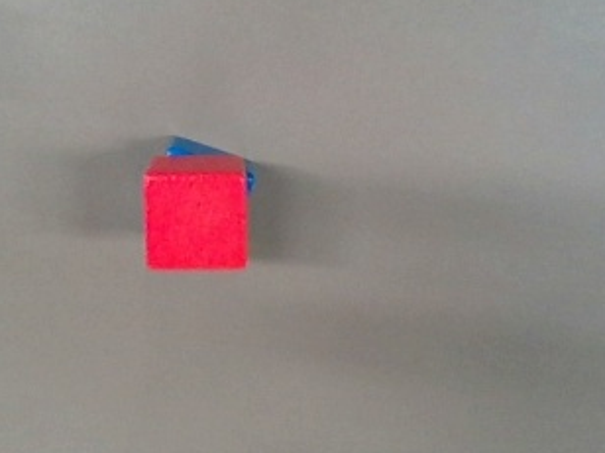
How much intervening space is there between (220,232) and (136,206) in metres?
0.106

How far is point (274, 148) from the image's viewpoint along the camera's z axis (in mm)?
455

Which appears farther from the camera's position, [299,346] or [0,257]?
[299,346]

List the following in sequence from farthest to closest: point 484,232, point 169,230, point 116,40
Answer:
point 484,232
point 116,40
point 169,230

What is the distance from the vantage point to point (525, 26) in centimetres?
45.1

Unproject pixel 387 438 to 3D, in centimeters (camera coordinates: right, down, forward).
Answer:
(5.6, 14.1, 51.2)

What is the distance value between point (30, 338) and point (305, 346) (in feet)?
0.574

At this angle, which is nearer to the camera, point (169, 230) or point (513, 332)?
point (169, 230)

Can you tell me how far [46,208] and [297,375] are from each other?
0.626ft

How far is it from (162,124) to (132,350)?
0.479 feet

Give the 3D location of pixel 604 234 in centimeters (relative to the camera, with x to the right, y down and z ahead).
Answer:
(18.8, 0.5, 48.8)

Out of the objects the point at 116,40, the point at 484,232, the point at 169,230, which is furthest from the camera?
the point at 484,232

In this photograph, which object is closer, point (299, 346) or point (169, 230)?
point (169, 230)

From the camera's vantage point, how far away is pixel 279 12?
0.436 m

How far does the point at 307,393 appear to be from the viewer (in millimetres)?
499

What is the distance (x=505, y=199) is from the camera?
18.76 inches

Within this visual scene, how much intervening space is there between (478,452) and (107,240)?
28.3 centimetres

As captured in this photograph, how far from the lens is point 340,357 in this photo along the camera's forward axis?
0.494 metres

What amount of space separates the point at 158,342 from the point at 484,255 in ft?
0.697

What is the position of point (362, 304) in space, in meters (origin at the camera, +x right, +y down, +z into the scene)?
(0.037, 0.050, 0.486)

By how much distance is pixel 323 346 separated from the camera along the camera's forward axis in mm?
491

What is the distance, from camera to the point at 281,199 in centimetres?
46.4

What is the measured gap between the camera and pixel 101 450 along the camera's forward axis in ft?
1.628
